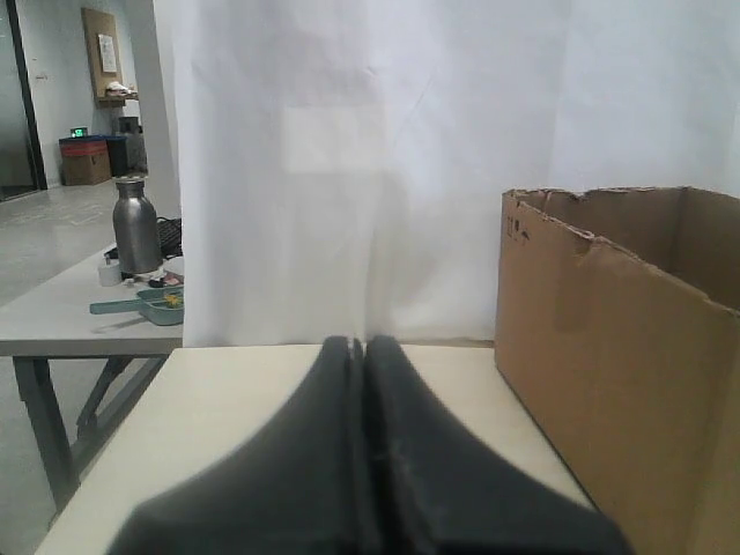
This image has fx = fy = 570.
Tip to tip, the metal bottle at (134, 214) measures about 183 millimetres.
